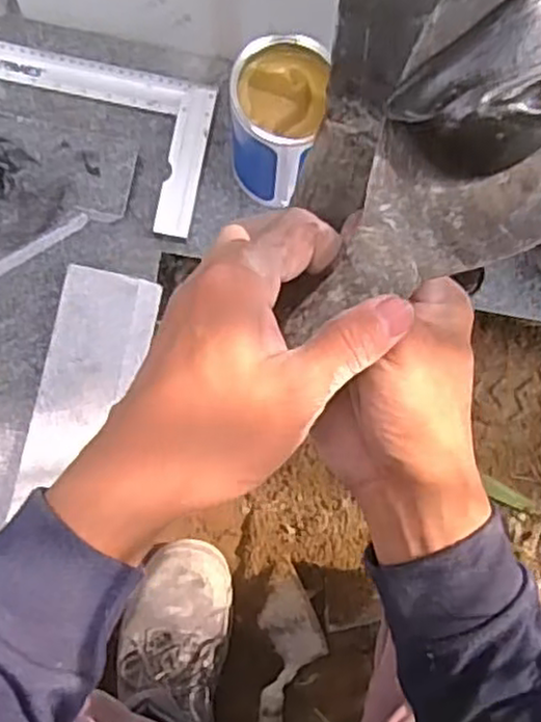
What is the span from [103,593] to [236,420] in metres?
0.076

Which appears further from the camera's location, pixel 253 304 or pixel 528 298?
pixel 528 298

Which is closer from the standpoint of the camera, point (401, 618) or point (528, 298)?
point (401, 618)

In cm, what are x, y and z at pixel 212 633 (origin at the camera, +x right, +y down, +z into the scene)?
(-5.9, 27.7, 69.9)

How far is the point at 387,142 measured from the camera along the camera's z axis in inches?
10.68

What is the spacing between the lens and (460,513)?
30.7 cm

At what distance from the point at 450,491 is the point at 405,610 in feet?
0.211

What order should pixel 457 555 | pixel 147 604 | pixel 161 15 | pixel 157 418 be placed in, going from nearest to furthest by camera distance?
1. pixel 157 418
2. pixel 457 555
3. pixel 147 604
4. pixel 161 15

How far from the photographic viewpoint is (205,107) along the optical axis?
0.786 meters

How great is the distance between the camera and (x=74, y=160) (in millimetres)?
759

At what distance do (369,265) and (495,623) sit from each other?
6.73 inches

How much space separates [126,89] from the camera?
0.797m

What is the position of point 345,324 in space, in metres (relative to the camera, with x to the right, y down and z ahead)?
(0.028, -0.012, 0.271)

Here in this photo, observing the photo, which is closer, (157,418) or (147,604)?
(157,418)

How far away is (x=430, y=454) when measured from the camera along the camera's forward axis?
0.299 meters

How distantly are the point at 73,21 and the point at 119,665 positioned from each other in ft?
2.144

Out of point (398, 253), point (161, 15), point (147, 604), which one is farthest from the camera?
point (161, 15)

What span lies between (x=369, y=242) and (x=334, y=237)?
17mm

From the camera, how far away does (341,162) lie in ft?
0.984

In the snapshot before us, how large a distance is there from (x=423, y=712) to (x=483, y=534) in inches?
4.02

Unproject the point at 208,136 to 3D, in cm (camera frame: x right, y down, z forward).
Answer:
(-6.2, -22.3, 78.2)

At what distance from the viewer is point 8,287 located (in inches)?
29.25

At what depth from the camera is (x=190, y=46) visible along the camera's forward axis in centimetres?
79.4
